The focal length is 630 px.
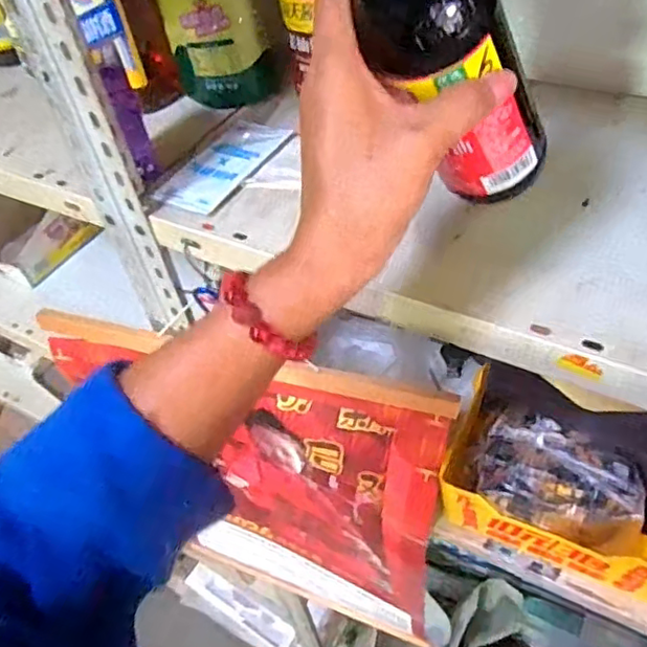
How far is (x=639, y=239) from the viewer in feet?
1.357

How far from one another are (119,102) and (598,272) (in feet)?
1.228

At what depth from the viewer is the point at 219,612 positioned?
155.7cm

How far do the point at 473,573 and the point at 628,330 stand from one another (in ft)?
4.399

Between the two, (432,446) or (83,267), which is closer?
(432,446)

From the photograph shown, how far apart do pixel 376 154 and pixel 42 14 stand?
25.3 centimetres

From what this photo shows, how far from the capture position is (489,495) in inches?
22.42

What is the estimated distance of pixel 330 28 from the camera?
27.0 cm

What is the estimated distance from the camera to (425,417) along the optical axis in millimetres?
563

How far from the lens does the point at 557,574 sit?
59.6 cm

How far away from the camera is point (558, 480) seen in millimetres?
567

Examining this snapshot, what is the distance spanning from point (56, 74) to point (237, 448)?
458 millimetres

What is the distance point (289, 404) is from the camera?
601 millimetres

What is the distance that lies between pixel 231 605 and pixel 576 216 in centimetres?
138.1

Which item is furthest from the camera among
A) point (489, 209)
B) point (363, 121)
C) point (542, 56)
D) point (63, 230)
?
point (63, 230)

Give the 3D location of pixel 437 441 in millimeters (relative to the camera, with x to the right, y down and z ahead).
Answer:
(103, 104, 571)

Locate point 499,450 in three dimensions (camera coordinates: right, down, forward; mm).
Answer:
(163, 115, 583)

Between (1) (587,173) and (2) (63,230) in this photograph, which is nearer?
(1) (587,173)

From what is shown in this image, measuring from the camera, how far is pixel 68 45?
0.392 m

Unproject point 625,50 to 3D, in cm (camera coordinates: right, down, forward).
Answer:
(26.1, -23.5, 50.9)

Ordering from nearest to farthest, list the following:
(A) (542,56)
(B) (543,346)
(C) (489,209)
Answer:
(B) (543,346)
(C) (489,209)
(A) (542,56)

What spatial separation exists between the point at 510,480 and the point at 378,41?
0.412 meters

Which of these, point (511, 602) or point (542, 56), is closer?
point (542, 56)
